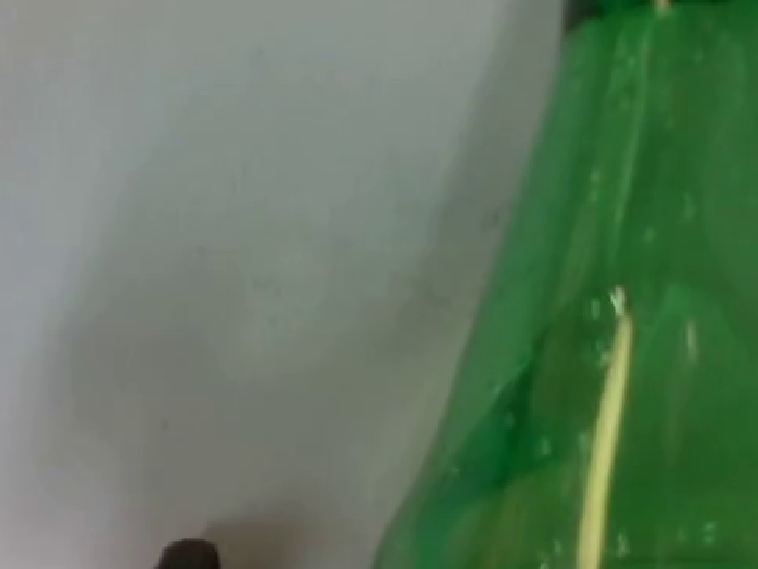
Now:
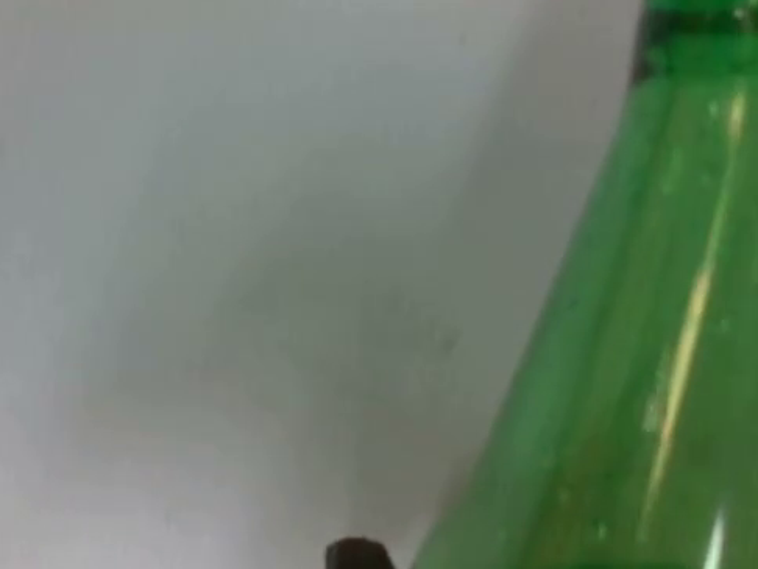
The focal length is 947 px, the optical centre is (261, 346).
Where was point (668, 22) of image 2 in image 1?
moved
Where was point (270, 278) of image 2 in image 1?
[281, 130]
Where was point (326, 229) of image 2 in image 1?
[348, 68]
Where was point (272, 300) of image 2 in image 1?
[283, 157]
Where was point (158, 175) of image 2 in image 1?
[143, 3]
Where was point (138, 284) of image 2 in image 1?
[121, 141]
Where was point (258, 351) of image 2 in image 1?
[267, 221]
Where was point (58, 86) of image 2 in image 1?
out of view
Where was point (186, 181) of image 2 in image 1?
[177, 10]
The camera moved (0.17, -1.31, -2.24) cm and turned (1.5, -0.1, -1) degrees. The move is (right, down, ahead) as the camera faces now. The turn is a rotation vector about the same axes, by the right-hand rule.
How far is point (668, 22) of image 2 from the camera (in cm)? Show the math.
Same point in image 1: it moved, so can't triangulate
Depth by eye ≈ 13.0 cm
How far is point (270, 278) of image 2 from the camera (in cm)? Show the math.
Same point in image 1: (281, 130)
Lens distortion: small
Without the rotation = (281, 130) rotated by (-1.5, 0.1, 1) degrees = (286, 156)
Shift in y = 156 - 278 = -122 px
Pixels from centre = 156 - 346 = -190 px
Depth = (focal length * move down - pixels from centre * move ahead) / shift = (947 * (-1.31) - (-190) * (-2.24)) / (-122) = (-1240.57 - 425.6) / (-122) = -1666.17 / (-122) = 13.7 cm
